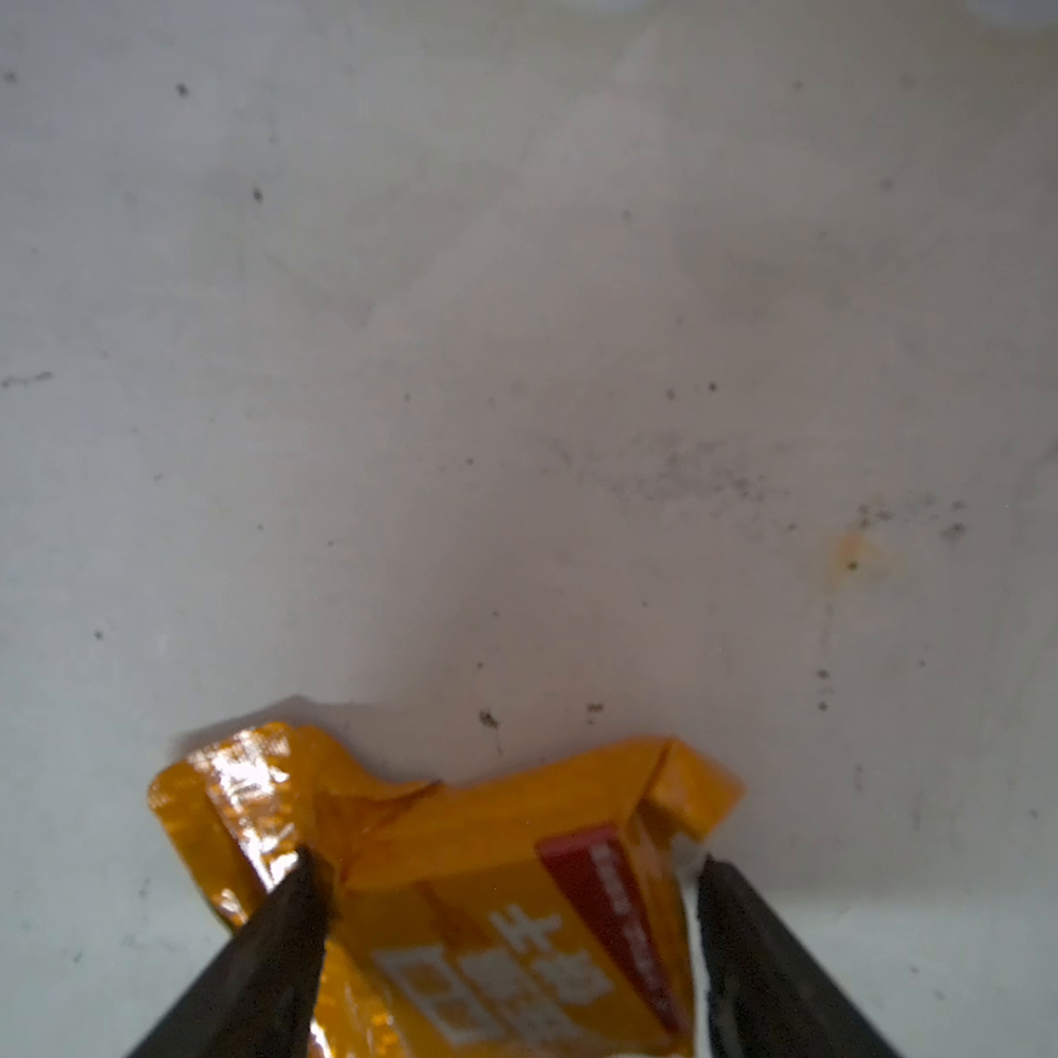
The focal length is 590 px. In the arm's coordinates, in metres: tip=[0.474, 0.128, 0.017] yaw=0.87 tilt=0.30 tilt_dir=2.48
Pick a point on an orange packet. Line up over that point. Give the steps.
Orange packet: pixel (459, 850)
Spot straight below the gripper: (504, 900)
Gap right in the image ≈ -0.006 m
Gap up in the image ≈ 0.018 m
Image right, in the arm's axes = (cos(yaw), sin(yaw)) = (cos(0.87), sin(0.87)) = (0.645, 0.764)
Image up, in the arm's axes = (-sin(yaw), cos(yaw)) = (-0.764, 0.645)
Move = gap right × image right + gap up × image up = -0.006 × (0.645, 0.764) + 0.018 × (-0.764, 0.645) = (-0.018, 0.007) m
New position = tip + move = (0.474, 0.128) + (-0.018, 0.007) = (0.456, 0.135) m
Length of the move = √((-0.018)² + 0.007²) = 0.019 m
Lined up already (within 0.02 m)? 0.019 < 0.02, so yes
